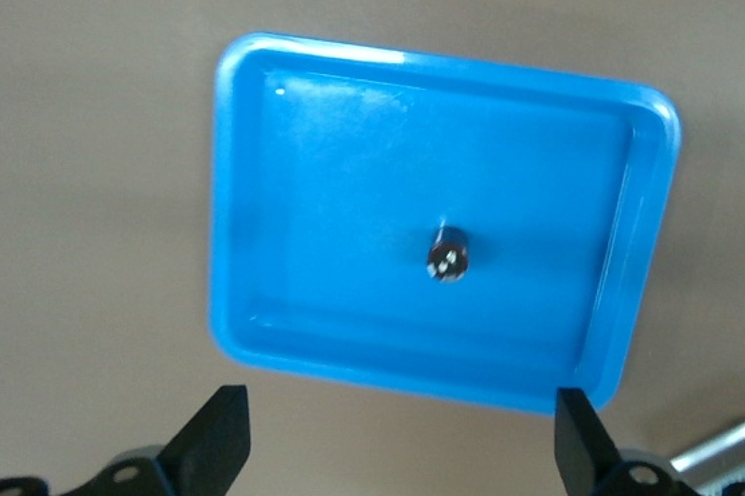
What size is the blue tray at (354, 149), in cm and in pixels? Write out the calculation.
Real span ~ 33.6 cm
Edges: (213, 194), (649, 256)
Apparent span = sqrt((649 - 213)**2 + (256 - 194)**2) = 440 px
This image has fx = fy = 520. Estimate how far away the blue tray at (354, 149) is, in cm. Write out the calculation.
Distance = focal length * real span / apparent span = 520 * 33.6 / 440 = 39.7 cm
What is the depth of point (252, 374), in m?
0.46
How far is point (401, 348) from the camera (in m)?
0.45
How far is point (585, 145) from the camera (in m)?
0.40
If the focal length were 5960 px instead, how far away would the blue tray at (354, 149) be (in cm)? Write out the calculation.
Distance = focal length * real span / apparent span = 5960 * 33.6 / 440 = 455.1 cm
